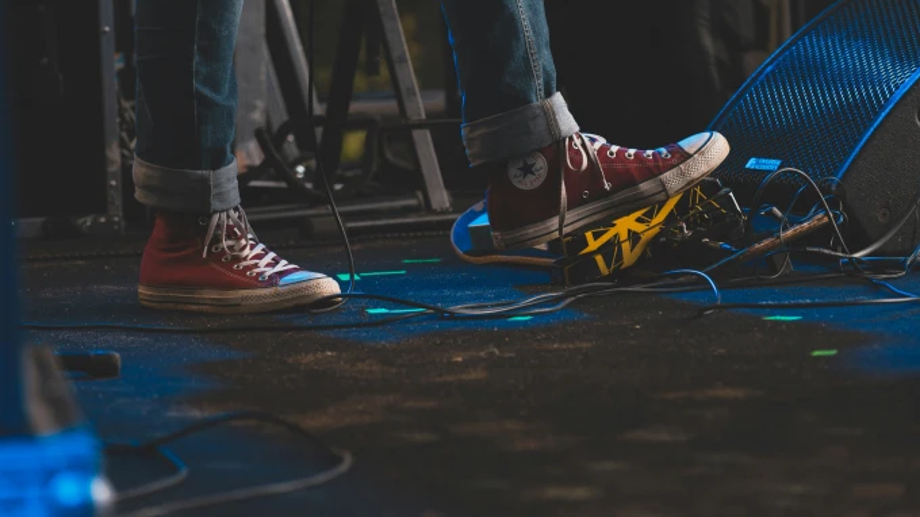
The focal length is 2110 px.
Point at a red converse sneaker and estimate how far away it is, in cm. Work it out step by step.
Location: (590, 183)
Opposite edges: (487, 207), (728, 148)
Size in pixels = sqrt((728 - 487)^2 + (207 - 148)^2) = 248 px
Physical size: about 29.0 cm
Distance = focal length * physical size / size in pixels = 2110 * 29.0 / 248 = 246.7 cm
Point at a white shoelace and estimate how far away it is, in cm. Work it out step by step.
Location: (244, 245)
Opposite edges: (210, 217), (278, 272)
Size in pixels = sqrt((278 - 210)^2 + (272 - 217)^2) = 87 px
Physical size: about 10.2 cm
Distance = focal length * physical size / size in pixels = 2110 * 10.2 / 87 = 247.4 cm
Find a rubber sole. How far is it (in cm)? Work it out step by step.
Location: (623, 198)
Opposite edges: (495, 246), (728, 152)
Size in pixels = sqrt((728 - 495)^2 + (246 - 152)^2) = 251 px
Physical size: about 29.5 cm
Distance = focal length * physical size / size in pixels = 2110 * 29.5 / 251 = 248.0 cm
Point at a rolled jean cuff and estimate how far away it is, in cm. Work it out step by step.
Location: (518, 130)
Opposite edges: (463, 145), (570, 114)
Size in pixels = sqrt((570 - 463)^2 + (145 - 114)^2) = 111 px
Physical size: about 12.9 cm
Distance = focal length * physical size / size in pixels = 2110 * 12.9 / 111 = 245.2 cm
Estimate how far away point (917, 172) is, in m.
2.680
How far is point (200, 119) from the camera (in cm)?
240.8
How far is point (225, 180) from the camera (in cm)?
244.3
